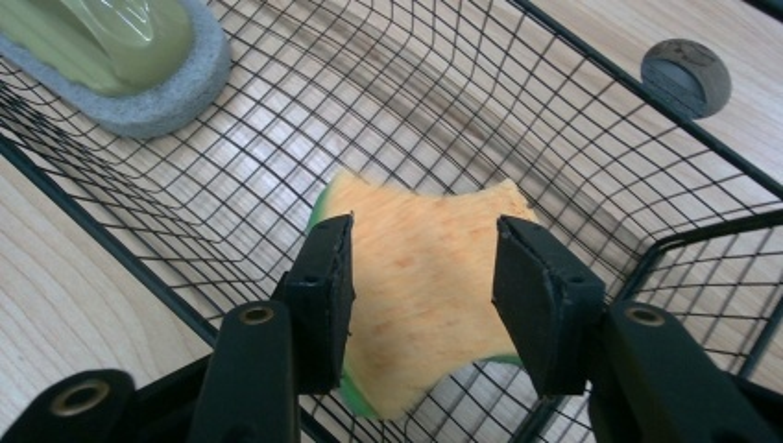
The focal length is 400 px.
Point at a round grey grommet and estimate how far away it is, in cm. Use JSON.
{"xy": [686, 78], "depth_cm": 23.0}
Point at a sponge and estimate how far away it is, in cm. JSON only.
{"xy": [427, 327], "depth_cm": 16.0}
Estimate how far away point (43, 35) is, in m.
0.18
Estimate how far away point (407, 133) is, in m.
0.20
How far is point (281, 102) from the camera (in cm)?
20.6
